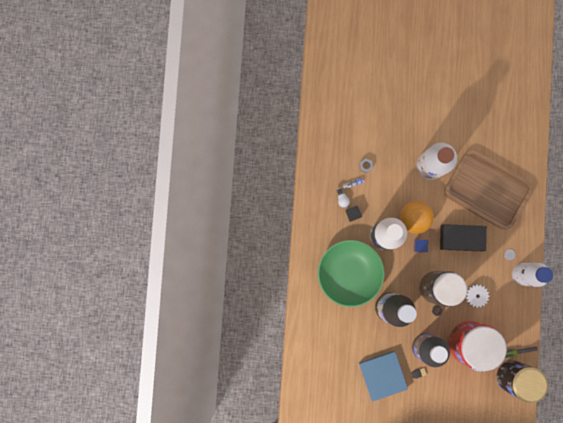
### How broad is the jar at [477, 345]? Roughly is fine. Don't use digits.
Nine centimetres.

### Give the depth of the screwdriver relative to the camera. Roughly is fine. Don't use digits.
One hundred fifty-six centimetres.

